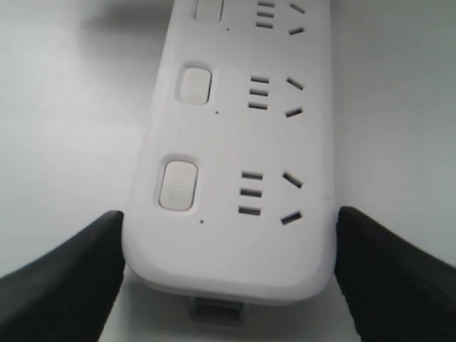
To get the power strip seen at x=230, y=217 straight ahead of the gripper, up or down in its camera view?
up
